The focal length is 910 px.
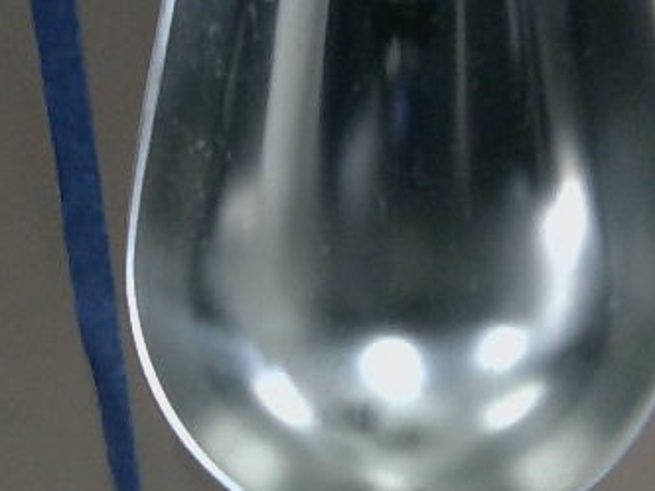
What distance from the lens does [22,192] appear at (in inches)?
7.94

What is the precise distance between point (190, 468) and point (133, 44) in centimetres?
9.9

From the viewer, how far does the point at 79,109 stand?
0.197 m

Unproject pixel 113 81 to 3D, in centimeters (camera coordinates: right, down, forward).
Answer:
(-4.6, -3.5, 19.5)

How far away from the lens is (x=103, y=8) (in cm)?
19.2

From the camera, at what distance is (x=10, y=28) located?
193mm

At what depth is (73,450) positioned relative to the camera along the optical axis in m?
0.216

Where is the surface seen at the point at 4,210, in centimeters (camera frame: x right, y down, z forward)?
(-7.2, -0.8, 20.3)

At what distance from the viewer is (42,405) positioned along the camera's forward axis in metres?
0.213

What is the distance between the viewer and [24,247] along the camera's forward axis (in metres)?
0.205

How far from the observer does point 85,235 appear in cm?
20.4

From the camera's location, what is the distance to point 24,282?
0.207 m

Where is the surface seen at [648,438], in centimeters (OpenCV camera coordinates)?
(7.4, 4.5, 21.2)

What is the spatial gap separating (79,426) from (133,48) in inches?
3.51
